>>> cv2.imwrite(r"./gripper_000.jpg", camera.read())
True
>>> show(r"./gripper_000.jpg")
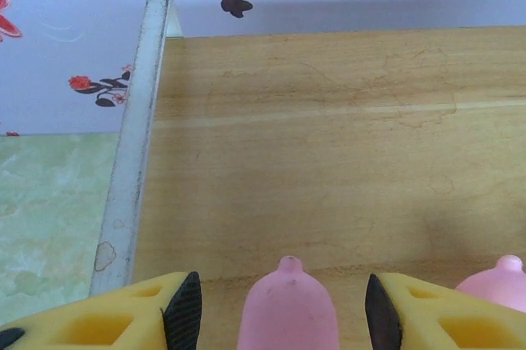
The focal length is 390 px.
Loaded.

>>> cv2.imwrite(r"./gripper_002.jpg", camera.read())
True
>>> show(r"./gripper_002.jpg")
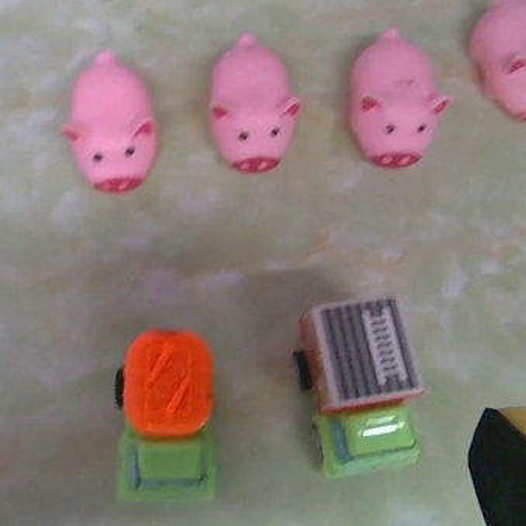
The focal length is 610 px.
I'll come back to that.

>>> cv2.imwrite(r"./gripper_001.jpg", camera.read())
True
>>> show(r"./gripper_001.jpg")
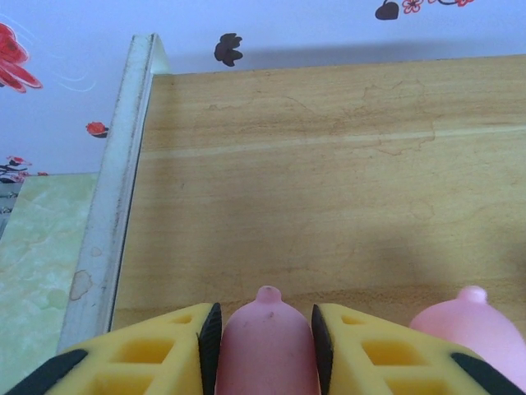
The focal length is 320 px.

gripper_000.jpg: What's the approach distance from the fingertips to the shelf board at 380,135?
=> about 3.4 inches
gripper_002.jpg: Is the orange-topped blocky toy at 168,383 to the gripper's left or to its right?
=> left
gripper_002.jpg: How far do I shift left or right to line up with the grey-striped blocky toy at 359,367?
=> 1.5 inches right
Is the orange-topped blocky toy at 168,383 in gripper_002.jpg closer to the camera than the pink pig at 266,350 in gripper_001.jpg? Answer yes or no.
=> no
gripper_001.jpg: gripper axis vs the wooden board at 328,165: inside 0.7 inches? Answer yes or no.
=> no
